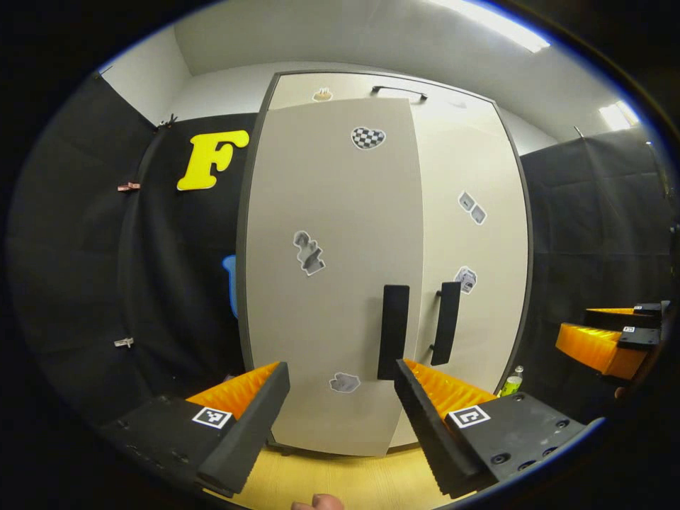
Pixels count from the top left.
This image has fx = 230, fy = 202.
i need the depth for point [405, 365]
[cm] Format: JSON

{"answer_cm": 13.1}

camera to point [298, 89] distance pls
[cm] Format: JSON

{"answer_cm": 33.2}

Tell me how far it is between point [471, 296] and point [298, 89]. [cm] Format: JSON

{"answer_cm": 52.9}

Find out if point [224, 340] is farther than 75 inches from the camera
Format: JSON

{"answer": false}

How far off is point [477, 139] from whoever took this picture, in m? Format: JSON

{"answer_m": 0.322}

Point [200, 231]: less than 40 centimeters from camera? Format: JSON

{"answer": false}

